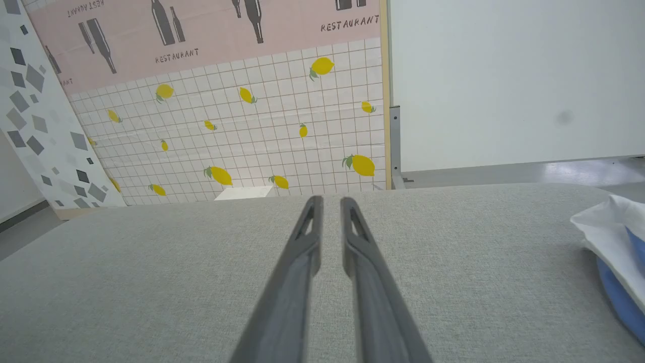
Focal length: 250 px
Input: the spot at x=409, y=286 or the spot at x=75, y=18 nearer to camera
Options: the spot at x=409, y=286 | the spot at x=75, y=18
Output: the spot at x=409, y=286
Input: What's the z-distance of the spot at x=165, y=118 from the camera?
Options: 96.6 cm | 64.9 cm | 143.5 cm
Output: 96.6 cm
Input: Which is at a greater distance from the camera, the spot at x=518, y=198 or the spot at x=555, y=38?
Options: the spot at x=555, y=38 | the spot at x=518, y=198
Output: the spot at x=555, y=38
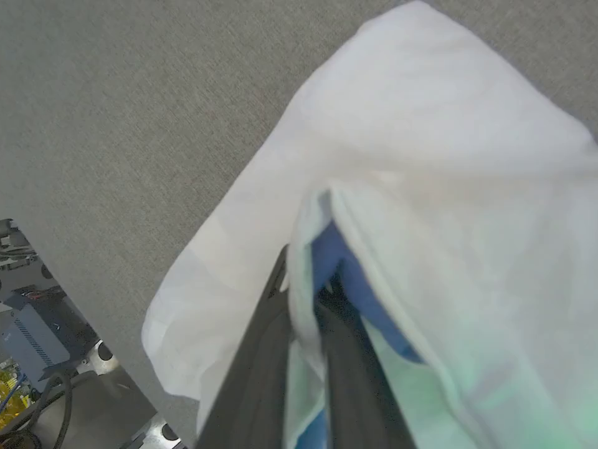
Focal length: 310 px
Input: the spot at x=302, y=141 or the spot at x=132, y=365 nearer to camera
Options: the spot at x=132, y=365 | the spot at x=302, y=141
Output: the spot at x=302, y=141
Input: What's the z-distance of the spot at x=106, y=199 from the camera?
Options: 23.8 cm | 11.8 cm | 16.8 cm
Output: 16.8 cm
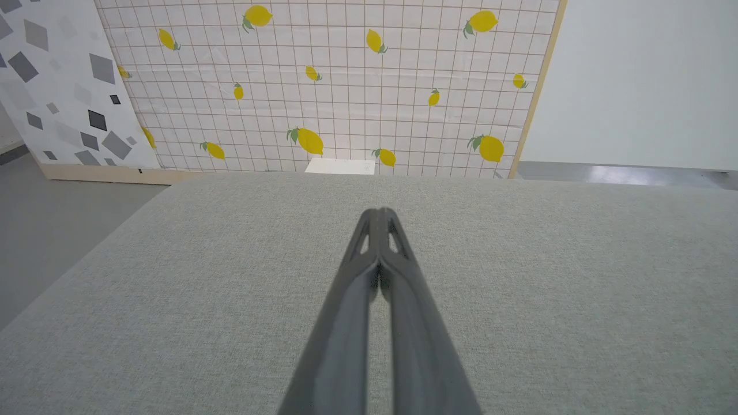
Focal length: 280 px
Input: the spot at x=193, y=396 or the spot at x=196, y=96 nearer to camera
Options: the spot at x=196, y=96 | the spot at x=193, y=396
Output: the spot at x=193, y=396
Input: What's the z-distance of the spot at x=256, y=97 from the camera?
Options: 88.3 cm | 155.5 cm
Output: 88.3 cm
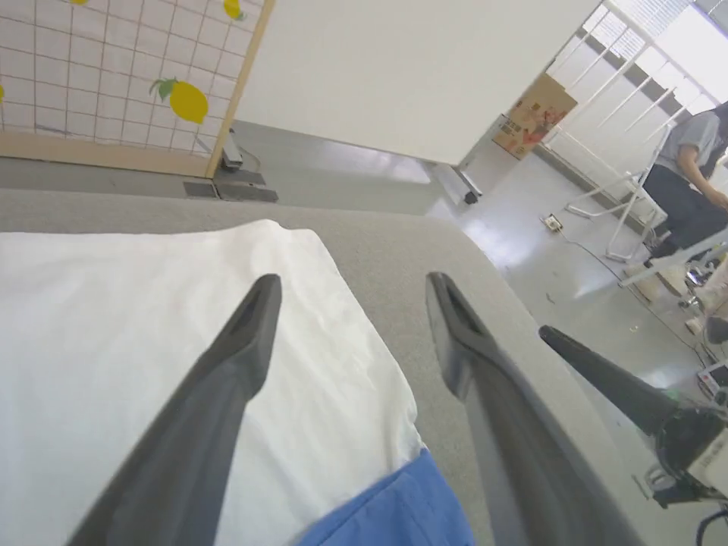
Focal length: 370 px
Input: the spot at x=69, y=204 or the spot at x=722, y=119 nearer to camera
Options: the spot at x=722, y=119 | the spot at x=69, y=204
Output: the spot at x=69, y=204
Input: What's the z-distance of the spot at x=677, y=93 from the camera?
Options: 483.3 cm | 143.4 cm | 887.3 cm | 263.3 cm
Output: 263.3 cm
